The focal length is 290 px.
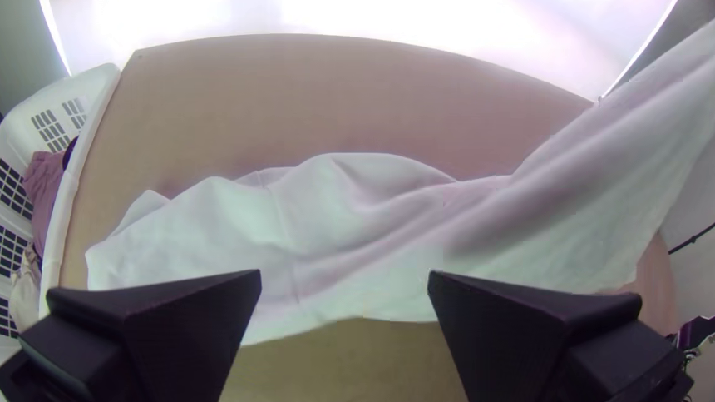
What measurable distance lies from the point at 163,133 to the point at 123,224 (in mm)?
121

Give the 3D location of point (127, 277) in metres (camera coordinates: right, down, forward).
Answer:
(-0.181, 0.060, 0.167)

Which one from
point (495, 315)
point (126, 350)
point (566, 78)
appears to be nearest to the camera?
point (126, 350)

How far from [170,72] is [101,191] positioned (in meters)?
0.198

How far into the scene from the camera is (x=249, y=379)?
0.604 feet

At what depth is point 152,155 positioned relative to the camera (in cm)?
25.4

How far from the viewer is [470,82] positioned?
42.7 cm

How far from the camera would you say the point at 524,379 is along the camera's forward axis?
0.162 feet

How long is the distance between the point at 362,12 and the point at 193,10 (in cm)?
27.8

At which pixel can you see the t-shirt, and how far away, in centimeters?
(337,225), 19.8 centimeters

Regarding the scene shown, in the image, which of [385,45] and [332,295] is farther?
[385,45]

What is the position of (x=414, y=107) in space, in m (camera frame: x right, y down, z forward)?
(0.076, -0.123, 0.361)

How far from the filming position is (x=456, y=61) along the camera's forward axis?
45.2 centimetres

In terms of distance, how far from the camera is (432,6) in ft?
1.321

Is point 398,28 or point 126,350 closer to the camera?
point 126,350

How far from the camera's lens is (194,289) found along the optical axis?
0.064 metres

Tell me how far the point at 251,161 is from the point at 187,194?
8.4cm

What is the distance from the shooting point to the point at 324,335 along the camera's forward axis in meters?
0.215
